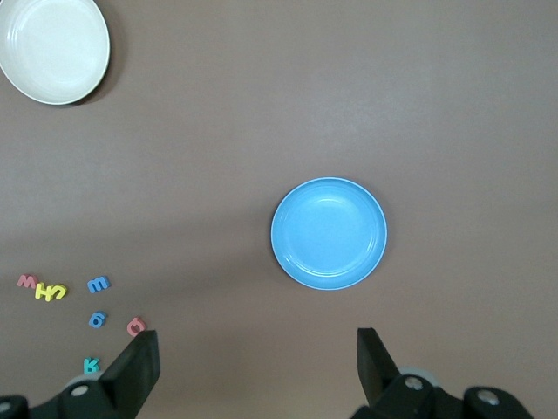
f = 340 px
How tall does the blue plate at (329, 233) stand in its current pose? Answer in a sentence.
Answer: I'd say 1.9 cm.
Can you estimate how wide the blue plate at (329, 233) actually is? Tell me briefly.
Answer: Close to 19.7 cm.
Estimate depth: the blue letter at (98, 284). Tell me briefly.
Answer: Estimated at 63.2 cm.
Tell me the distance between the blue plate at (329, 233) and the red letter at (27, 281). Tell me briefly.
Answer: approx 57.8 cm
